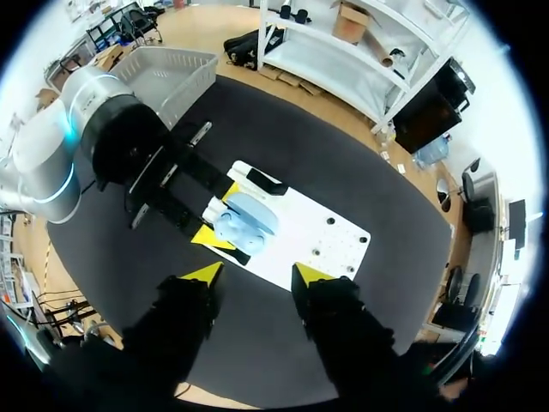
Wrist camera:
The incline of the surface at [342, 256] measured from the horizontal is 0°.
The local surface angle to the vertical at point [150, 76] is 86°.
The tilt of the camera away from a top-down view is 13°.
